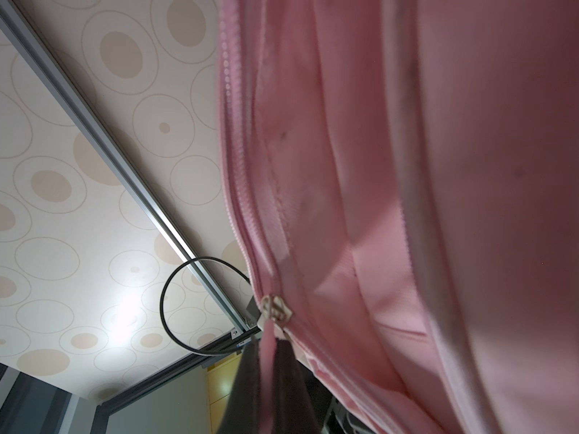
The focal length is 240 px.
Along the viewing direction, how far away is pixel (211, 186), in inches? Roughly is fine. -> 20 in
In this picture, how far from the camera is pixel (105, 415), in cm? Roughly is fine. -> 67 cm
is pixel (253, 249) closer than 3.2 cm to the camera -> no
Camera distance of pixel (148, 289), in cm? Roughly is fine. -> 56 cm
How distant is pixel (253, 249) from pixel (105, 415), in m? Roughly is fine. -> 0.96 m
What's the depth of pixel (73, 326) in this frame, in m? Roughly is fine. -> 0.54 m
